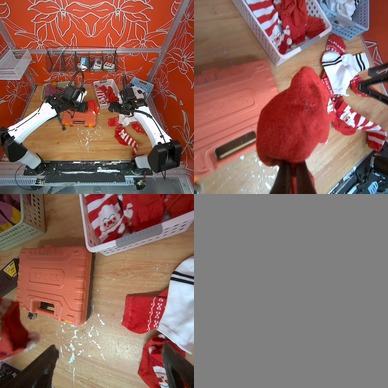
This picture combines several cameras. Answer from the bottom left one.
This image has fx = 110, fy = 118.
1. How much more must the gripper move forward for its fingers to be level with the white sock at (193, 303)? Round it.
0.10 meters
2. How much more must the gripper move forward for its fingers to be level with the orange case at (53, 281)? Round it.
0.21 meters
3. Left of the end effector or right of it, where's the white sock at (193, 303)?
Right
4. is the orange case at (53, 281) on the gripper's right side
No
